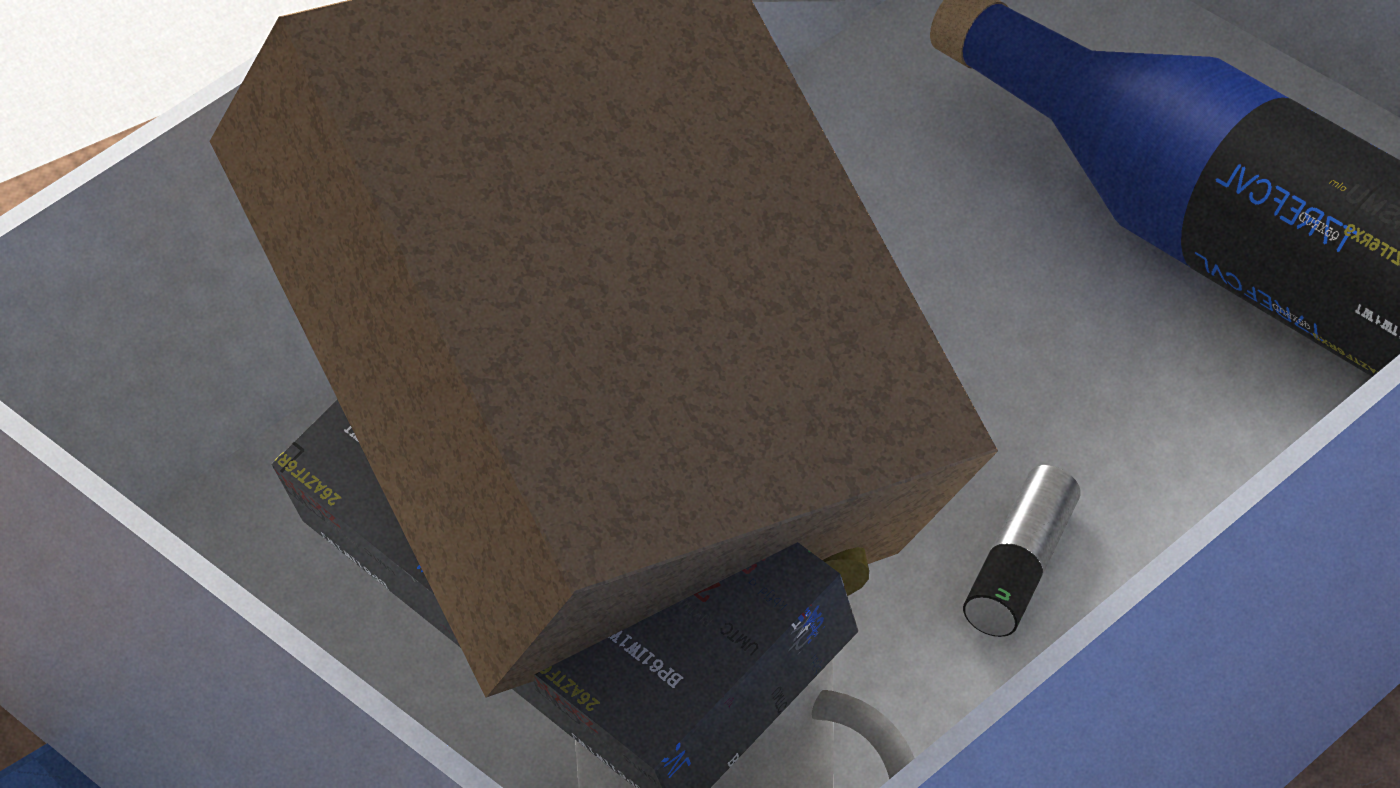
<question>i need the depth for pixel (115, 119)
A) 1.64 metres
B) 2.82 metres</question>
<answer>B) 2.82 metres</answer>
<question>Distance between the battery at (1021, 551) and the box at (591, 304) please
A) 0.27 metres
B) 0.41 metres</question>
<answer>A) 0.27 metres</answer>
<question>How far away from the viewer does pixel (223, 522) sit?
A) 1.52 metres
B) 0.90 metres</question>
<answer>A) 1.52 metres</answer>
<question>the depth at pixel (1146, 470)?
A) 0.91 metres
B) 2.58 metres
C) 1.53 metres</question>
<answer>C) 1.53 metres</answer>
<question>Distance of the box at (591, 304) from the lens?
A) 1.26 metres
B) 0.88 metres</question>
<answer>A) 1.26 metres</answer>
<question>Give me the depth of the battery at (1021, 551).
A) 1.47 metres
B) 4.98 metres
C) 2.71 metres
D) 0.80 metres</question>
<answer>A) 1.47 metres</answer>
